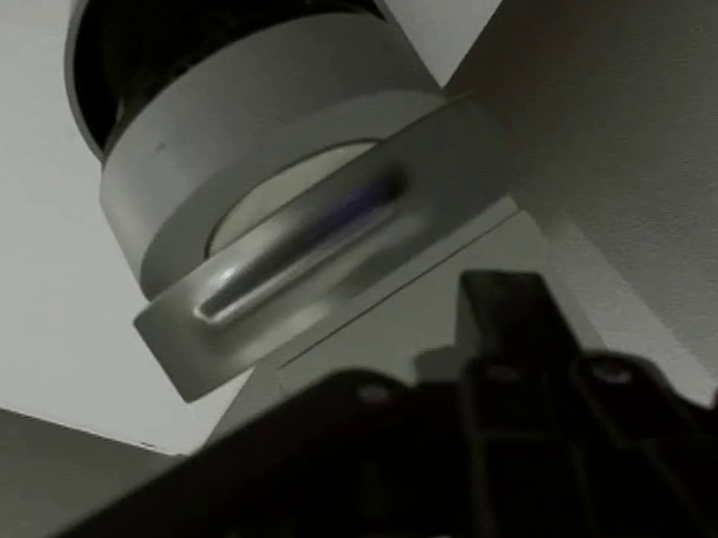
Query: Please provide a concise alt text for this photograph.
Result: A dark gripper appears in front of a rounded grey object and a shiny, flat strip with a raised ridge.
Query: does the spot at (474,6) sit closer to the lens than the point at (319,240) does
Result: Nope
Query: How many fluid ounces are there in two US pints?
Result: There are 32 US fluid ounces in two US pints.
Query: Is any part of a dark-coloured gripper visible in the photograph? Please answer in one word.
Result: Yes
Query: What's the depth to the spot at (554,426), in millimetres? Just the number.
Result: 113
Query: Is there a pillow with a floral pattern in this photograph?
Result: No, there is no pillow with a floral pattern in this photograph.
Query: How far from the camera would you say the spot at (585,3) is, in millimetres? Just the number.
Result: 878
